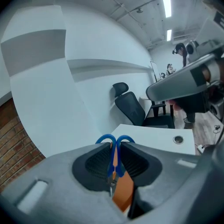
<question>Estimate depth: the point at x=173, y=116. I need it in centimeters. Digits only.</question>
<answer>122.4</answer>
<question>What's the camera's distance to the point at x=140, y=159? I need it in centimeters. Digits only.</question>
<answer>6.1</answer>
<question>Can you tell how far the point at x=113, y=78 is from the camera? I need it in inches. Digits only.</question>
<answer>36.6</answer>
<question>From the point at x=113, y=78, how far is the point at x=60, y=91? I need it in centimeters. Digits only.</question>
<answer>77.3</answer>
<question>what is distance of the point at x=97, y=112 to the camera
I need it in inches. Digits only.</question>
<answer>28.9</answer>
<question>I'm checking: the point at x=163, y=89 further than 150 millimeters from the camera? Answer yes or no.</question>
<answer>no</answer>
